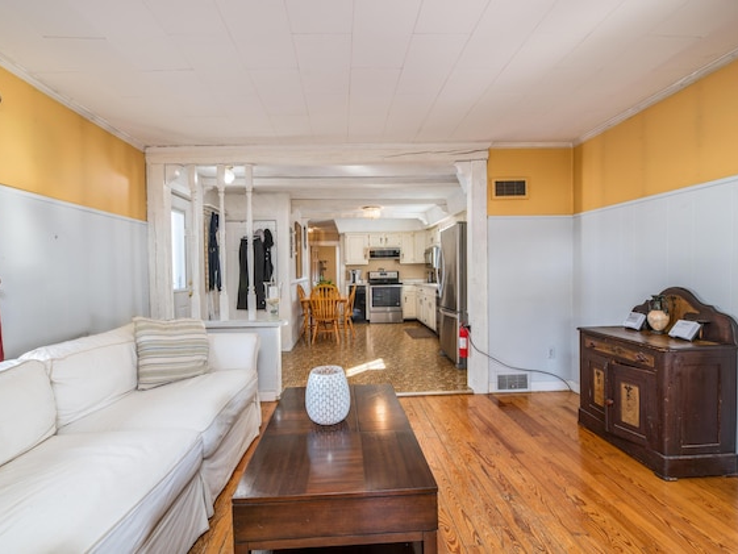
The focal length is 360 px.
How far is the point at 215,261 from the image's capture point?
508 centimetres

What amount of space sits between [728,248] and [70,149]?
419cm

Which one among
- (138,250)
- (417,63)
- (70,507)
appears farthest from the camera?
(138,250)

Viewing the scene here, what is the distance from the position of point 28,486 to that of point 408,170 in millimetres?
3844

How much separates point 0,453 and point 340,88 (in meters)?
2.45

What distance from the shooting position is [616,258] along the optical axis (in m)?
2.99

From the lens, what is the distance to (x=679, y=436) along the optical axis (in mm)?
2074

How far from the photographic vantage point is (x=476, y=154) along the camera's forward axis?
3470 mm

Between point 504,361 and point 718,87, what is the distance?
2.50 meters

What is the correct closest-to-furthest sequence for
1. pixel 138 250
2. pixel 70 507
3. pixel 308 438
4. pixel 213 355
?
1. pixel 70 507
2. pixel 308 438
3. pixel 213 355
4. pixel 138 250

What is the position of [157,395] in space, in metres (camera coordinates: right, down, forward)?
(-1.21, 0.68, 2.04)

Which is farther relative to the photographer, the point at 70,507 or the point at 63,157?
the point at 63,157

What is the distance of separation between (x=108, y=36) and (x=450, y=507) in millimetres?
2924

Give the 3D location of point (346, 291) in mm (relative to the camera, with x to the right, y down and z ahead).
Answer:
(-543, 347, 8617)

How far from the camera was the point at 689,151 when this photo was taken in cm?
237

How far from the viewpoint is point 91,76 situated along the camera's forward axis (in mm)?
2149

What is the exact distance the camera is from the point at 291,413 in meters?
1.81

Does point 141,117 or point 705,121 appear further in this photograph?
point 141,117

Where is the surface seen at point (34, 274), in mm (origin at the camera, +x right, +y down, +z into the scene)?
(-1972, -15, 2091)

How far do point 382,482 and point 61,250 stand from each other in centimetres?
245

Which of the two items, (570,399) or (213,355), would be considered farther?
(570,399)

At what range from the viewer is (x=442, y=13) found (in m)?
1.67

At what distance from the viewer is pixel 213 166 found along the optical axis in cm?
356
